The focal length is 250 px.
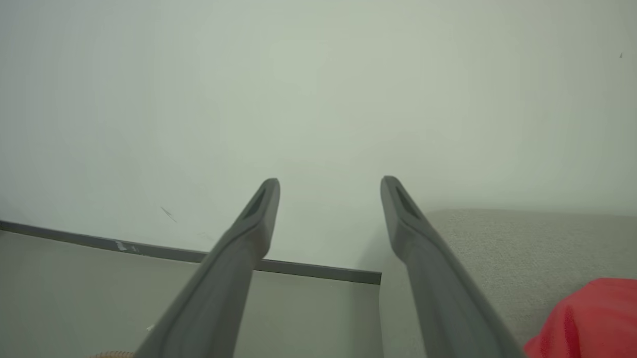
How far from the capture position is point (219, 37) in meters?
0.442

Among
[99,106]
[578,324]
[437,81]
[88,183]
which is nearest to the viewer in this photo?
[578,324]

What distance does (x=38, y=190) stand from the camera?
741mm

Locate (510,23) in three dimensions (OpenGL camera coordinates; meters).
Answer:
(0.265, 0.214, -0.353)

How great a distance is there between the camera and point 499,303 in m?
0.254

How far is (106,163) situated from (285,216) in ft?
1.560

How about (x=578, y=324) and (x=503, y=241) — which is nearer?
(x=578, y=324)

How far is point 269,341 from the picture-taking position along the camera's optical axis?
523mm

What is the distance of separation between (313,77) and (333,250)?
40.6 centimetres

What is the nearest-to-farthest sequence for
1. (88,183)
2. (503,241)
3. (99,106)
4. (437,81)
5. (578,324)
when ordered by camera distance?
(578,324) < (503,241) < (437,81) < (99,106) < (88,183)

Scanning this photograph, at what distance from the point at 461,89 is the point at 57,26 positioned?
753 mm

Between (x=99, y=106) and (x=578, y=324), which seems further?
(x=99, y=106)

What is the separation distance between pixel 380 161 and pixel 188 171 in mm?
437

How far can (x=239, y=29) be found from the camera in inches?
16.95

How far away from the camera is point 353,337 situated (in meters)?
0.537

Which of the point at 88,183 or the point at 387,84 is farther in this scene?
the point at 88,183

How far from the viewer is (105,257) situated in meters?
0.699

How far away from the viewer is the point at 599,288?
225 millimetres

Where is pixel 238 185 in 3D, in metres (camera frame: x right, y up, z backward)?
(-0.184, -0.016, -0.589)

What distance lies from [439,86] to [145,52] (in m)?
0.524

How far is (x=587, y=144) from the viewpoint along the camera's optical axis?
15.56 inches

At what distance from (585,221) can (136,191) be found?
92.3cm

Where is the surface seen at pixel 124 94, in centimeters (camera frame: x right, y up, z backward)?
(-40.1, 17.5, -52.8)
